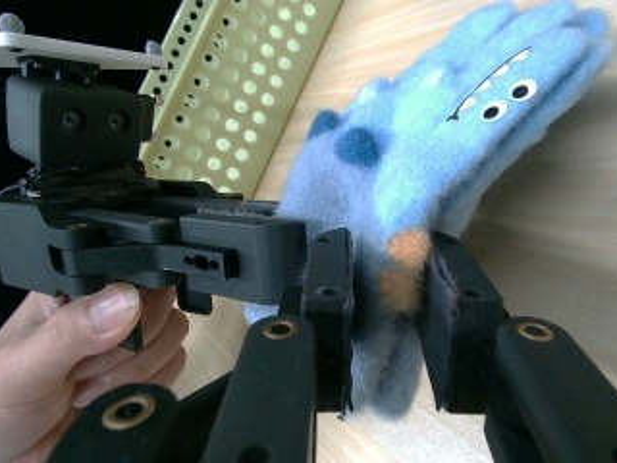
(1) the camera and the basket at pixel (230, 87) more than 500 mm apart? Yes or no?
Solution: No
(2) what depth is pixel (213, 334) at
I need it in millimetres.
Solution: 299 mm
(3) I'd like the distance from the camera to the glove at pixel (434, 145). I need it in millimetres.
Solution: 90 mm
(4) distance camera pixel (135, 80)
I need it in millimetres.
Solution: 948 mm
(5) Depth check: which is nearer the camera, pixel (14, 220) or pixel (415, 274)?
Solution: Pixel (415, 274)
